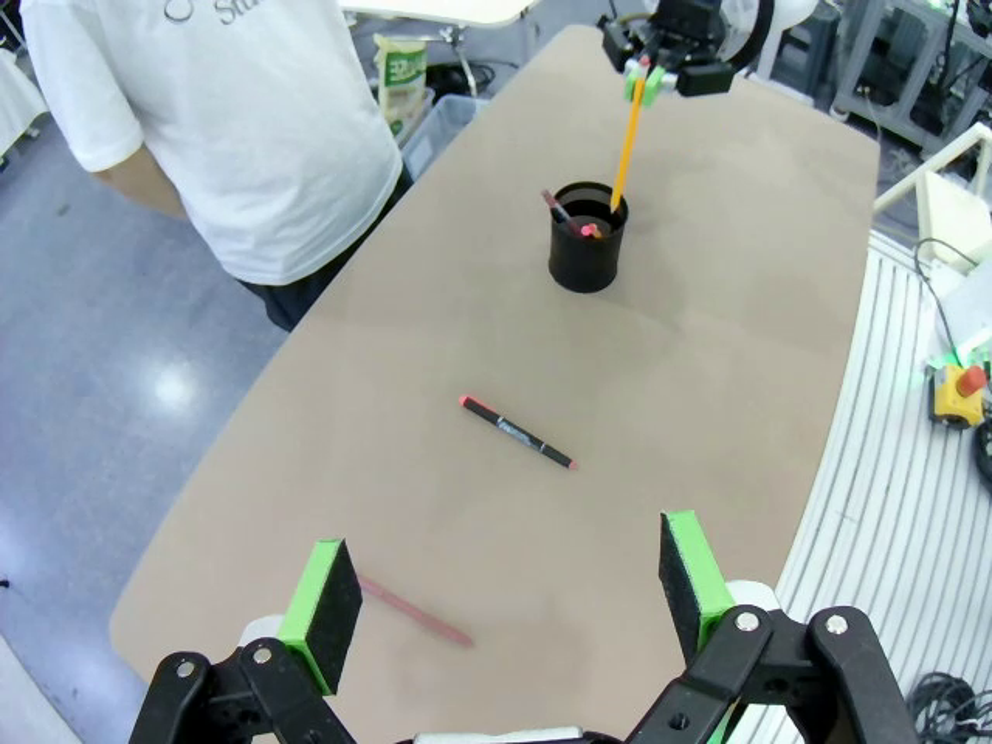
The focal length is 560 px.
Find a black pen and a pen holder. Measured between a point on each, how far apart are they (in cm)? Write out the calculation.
Black pen: pixel (467, 402), depth: about 58.5 cm
Pen holder: pixel (583, 262), depth: about 59.7 cm
Offset in the image plane: about 19.5 cm
Depth offset = 59.7 - 58.5 = 1.2 cm
Distance = sqrt(offset in the image plane^2 + depth offset^2) = sqrt(19.5^2 + 1.2^2) = 19.5 cm
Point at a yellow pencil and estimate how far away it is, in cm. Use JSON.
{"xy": [639, 86], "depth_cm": 41.4}
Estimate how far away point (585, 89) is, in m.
0.805
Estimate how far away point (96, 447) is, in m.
1.616
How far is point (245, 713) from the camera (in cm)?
8.9
